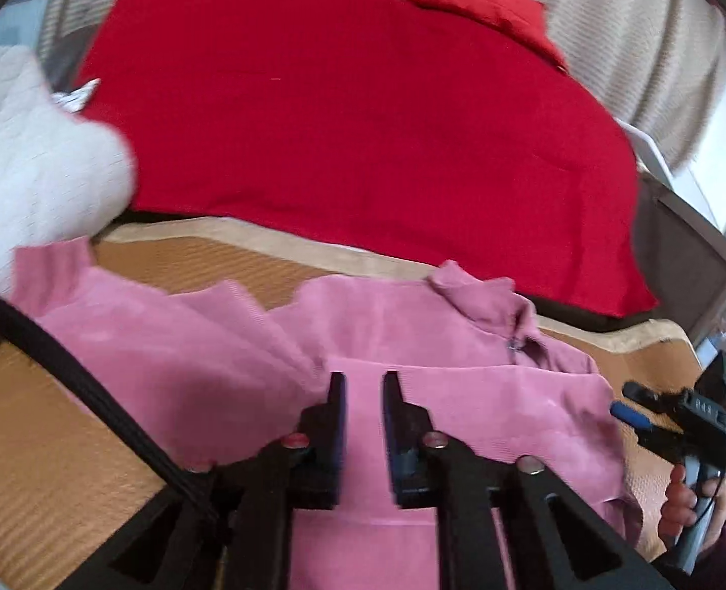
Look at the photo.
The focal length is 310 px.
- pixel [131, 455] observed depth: 13.0 cm
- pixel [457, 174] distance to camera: 40.4 cm
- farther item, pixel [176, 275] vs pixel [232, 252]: pixel [232, 252]
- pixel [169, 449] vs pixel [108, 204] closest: pixel [169, 449]
